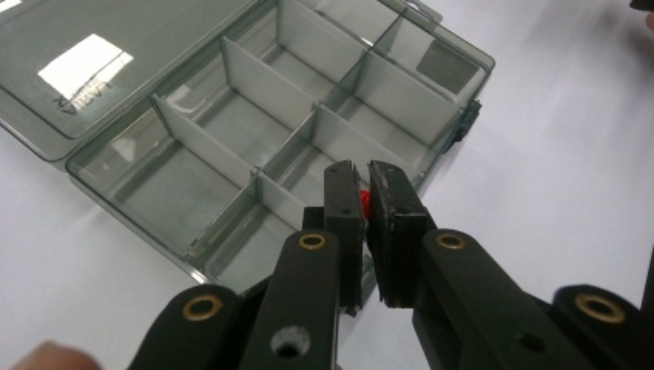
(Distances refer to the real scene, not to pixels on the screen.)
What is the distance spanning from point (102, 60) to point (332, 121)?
15.0 cm

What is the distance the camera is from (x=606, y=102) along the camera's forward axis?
0.882 ft

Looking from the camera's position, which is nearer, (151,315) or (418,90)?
(151,315)

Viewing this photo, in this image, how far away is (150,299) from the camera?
16.3cm

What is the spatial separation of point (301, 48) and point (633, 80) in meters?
0.283

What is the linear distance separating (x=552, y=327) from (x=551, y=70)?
0.293 metres

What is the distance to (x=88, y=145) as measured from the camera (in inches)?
5.58

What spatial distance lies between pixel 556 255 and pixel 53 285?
0.925ft

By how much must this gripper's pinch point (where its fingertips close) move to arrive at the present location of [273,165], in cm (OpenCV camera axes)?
(-3.7, -1.2, 5.7)

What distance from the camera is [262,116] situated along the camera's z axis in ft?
0.684

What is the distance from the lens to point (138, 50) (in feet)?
0.690

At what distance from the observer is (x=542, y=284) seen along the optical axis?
203 mm

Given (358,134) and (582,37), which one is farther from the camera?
(582,37)

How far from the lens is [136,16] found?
21.9 cm

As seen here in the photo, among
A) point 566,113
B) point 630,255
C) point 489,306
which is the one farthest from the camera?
point 566,113

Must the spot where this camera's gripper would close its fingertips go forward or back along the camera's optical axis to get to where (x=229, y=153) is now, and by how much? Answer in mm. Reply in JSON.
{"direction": "forward", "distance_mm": 42}

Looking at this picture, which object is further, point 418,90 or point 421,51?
point 421,51

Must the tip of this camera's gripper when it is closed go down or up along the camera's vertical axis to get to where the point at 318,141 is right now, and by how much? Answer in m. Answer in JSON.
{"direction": "up", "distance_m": 0.028}

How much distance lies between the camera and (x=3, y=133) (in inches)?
7.08

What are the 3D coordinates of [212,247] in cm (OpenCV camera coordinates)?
(-5.8, 3.2, 17.0)

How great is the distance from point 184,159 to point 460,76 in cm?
18.3

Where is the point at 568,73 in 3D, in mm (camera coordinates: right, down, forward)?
(200, -93, 275)

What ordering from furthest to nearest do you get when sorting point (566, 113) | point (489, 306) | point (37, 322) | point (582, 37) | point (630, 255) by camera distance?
point (582, 37), point (566, 113), point (630, 255), point (37, 322), point (489, 306)

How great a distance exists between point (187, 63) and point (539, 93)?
0.839ft

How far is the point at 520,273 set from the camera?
204 millimetres

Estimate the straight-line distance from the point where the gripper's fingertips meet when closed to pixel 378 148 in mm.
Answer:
63

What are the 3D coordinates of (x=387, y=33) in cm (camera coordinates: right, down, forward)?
(3.6, -9.1, 19.8)
